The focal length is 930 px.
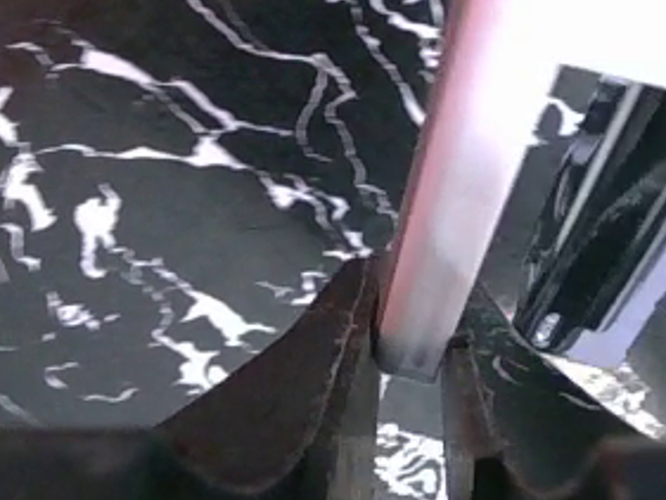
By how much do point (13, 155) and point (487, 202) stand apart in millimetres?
178

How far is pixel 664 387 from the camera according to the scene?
0.769 feet

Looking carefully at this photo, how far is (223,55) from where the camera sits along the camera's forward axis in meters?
0.223

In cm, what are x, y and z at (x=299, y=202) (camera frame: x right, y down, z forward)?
(-0.8, -1.2, 23.1)

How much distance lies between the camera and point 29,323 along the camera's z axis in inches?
9.79

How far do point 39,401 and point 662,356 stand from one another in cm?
16.3

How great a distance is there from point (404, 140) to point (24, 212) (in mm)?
97

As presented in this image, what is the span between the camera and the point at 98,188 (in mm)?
236

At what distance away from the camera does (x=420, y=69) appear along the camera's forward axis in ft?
0.716

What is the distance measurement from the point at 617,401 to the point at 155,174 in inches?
5.16

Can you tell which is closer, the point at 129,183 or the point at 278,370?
the point at 278,370

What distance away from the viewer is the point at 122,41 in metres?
0.225

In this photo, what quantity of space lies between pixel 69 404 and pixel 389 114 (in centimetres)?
11.4

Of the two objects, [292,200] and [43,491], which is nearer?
[43,491]

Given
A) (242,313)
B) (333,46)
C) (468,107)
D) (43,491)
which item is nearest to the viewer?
(43,491)

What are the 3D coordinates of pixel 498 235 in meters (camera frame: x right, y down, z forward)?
(0.041, -0.004, 0.226)

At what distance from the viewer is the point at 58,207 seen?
239 millimetres

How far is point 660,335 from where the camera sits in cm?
23.1

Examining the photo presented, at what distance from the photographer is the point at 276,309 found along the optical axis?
9.44 inches

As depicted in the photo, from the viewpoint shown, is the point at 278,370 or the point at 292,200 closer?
the point at 278,370

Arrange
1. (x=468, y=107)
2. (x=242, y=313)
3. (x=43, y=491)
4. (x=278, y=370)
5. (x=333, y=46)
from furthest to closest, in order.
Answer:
(x=242, y=313) > (x=333, y=46) > (x=278, y=370) > (x=468, y=107) > (x=43, y=491)

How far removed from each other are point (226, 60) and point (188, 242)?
47mm

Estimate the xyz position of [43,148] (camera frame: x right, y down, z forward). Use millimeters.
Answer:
(-71, -26, 235)
